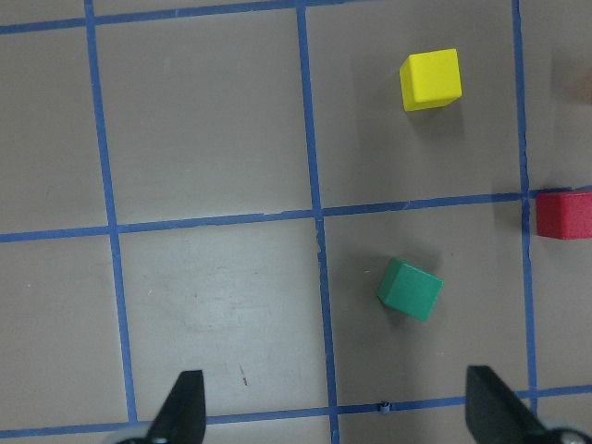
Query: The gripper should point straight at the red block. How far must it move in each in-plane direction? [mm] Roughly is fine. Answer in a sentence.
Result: For a straight-on approach to the red block, shift the end effector 265 millimeters to the right and 35 millimeters up.
